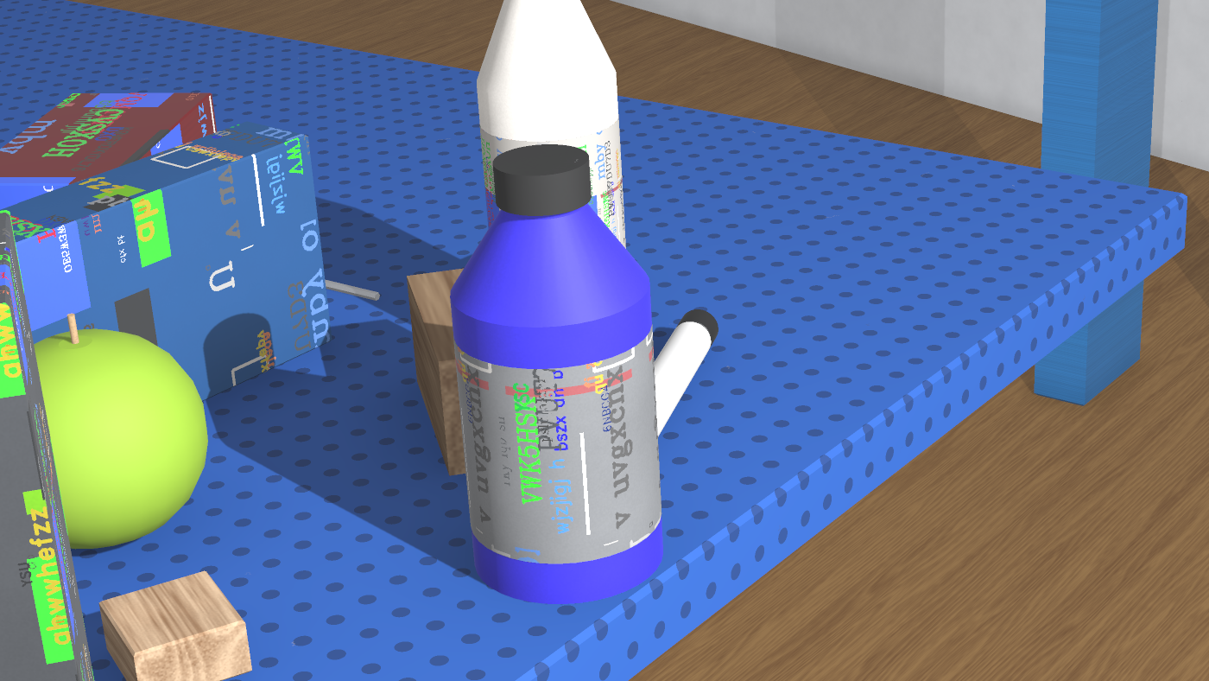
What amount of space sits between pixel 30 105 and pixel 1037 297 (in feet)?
2.082

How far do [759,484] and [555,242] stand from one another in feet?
0.486

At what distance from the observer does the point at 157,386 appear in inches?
27.69

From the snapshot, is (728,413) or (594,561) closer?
(594,561)

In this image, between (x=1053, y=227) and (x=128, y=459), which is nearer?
(x=128, y=459)

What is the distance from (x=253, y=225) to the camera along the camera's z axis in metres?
0.834

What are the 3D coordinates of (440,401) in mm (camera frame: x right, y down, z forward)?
(-59, 22, 756)

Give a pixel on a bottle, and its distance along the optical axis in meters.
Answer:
(557, 391), 0.645 meters

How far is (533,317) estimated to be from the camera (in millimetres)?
637

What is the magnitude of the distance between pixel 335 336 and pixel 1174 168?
9.169 feet

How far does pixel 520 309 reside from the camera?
25.15 inches

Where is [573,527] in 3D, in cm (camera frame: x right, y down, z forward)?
(-1.0, 5.9, 66.4)

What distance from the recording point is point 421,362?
809 mm

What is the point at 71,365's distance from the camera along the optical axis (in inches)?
27.43

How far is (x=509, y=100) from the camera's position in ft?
2.582

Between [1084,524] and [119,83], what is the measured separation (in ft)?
4.765

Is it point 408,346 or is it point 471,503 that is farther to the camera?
point 408,346

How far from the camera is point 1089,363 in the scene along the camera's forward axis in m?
2.643
